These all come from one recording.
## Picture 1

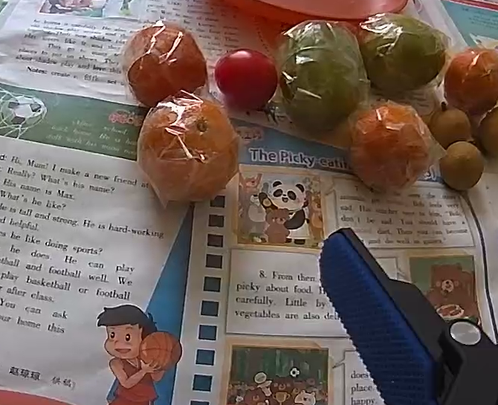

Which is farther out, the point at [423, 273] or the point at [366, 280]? The point at [423, 273]
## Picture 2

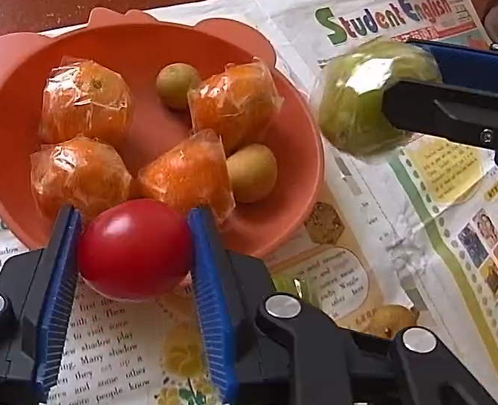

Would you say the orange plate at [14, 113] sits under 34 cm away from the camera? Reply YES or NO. YES
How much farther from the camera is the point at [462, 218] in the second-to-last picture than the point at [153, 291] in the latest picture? 10.2 cm
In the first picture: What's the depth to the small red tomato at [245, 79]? 20.6 cm
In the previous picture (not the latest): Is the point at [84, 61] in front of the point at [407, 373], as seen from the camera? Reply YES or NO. NO
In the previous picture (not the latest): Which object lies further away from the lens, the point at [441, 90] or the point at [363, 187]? The point at [441, 90]
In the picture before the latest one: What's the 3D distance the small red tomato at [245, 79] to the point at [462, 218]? 12.9 cm
